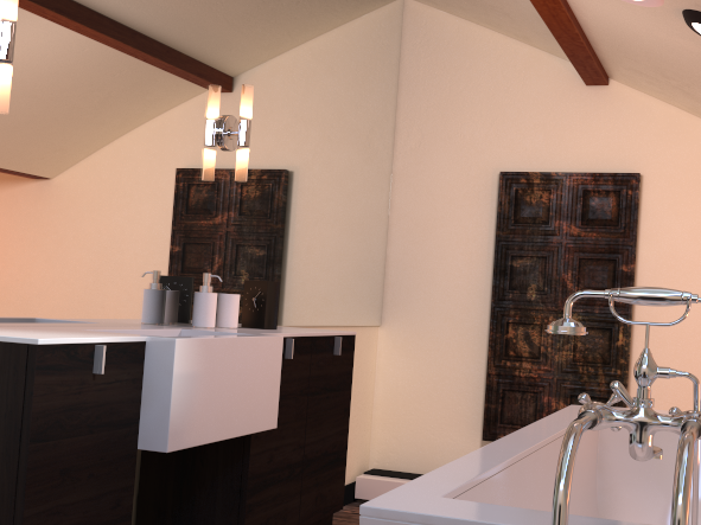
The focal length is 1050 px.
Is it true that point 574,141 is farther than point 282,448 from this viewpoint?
Yes

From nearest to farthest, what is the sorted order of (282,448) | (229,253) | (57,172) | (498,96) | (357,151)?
(57,172)
(282,448)
(229,253)
(357,151)
(498,96)

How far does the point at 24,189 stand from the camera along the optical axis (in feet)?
8.51

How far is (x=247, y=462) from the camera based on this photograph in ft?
10.0

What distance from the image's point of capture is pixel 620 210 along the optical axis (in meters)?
4.80

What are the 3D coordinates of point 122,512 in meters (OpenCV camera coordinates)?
(-0.53, 0.58, 2.44)

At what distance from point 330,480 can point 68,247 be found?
139 centimetres

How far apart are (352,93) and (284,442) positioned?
6.42 feet

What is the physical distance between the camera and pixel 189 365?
2519 millimetres

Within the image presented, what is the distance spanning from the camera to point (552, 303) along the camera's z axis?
490 cm

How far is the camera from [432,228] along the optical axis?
204 inches

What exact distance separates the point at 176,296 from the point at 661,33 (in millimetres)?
1836

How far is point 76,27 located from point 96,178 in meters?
0.41

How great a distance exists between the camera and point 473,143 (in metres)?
5.14

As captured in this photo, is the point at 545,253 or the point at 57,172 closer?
the point at 57,172

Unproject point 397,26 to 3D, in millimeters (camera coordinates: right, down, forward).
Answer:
(236, -1177, 5256)

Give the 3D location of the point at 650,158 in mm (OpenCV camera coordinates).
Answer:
(1375, -478, 4841)

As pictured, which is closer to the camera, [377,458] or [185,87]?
[185,87]

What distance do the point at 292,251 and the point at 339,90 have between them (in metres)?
0.83

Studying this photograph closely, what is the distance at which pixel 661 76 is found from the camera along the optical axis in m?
4.29

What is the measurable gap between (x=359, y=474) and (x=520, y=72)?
6.88 feet

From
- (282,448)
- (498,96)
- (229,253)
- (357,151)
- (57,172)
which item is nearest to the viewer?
(57,172)

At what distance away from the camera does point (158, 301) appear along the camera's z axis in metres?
3.22
